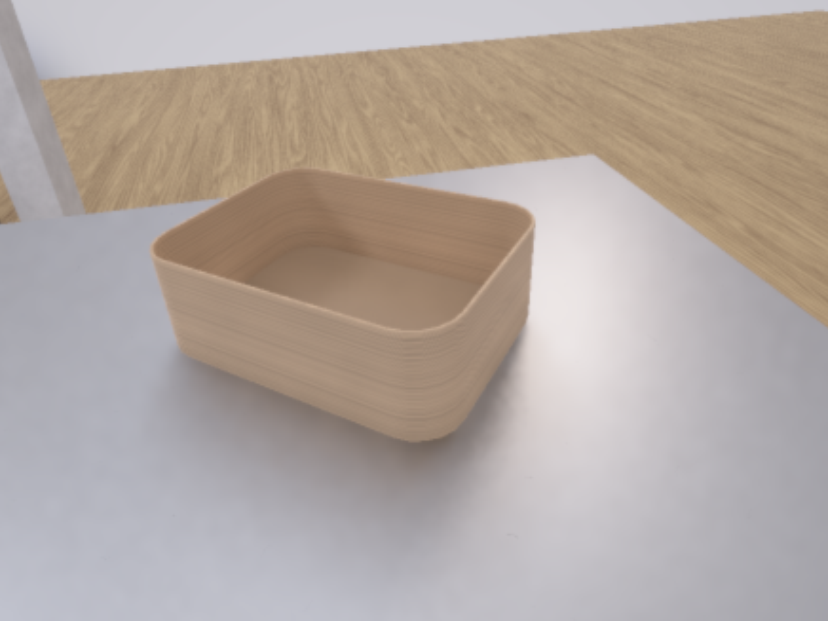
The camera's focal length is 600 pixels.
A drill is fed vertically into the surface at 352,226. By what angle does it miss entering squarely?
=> Roughly 90°
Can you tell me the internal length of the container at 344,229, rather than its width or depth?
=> Roughly 0.190m
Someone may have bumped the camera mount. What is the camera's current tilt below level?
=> Roughly 35°
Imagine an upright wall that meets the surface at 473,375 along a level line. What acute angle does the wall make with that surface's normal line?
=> Roughly 90°
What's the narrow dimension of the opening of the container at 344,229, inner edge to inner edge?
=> Roughly 0.142m
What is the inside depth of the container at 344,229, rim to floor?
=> Roughly 0.064m
